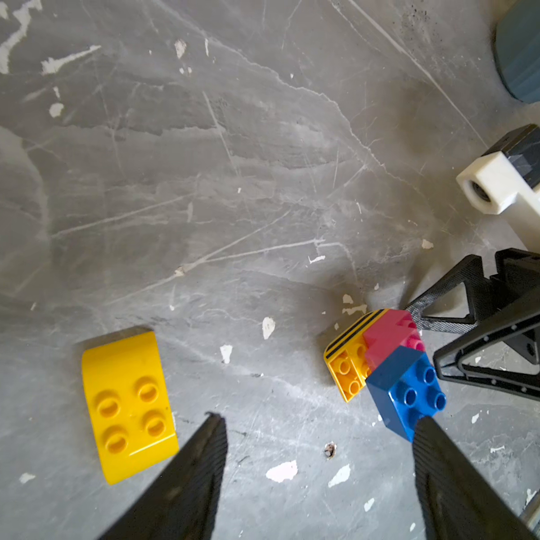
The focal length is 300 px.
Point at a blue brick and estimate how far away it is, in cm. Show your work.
Location: (407, 394)
Edge pixels: (381, 417), (432, 366)
Apparent span = √((432 - 381)² + (417 - 366)²) = 72 px
Real span ≈ 4.1 cm
Depth = focal length × real span / apparent span = 300 × 4.1 / 72 = 17.1 cm
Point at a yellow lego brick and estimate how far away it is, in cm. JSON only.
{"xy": [122, 368], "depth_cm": 14.6}
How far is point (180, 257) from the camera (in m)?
0.176
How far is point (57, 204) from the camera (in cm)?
14.9
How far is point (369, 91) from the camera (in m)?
0.257
